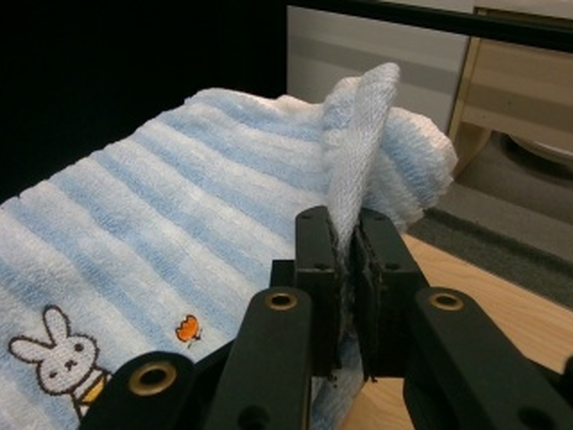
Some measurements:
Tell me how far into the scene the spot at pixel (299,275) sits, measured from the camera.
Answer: Roughly 7.8 cm from the viewpoint.
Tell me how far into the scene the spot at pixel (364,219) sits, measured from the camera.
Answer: Roughly 10.0 cm from the viewpoint.
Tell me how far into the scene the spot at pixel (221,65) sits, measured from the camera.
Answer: Roughly 122.3 cm from the viewpoint.
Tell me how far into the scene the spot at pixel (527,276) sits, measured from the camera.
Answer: Roughly 114.6 cm from the viewpoint.
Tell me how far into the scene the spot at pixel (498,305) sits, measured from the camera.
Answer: Roughly 37.6 cm from the viewpoint.
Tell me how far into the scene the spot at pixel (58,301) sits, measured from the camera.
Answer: Roughly 12.3 cm from the viewpoint.
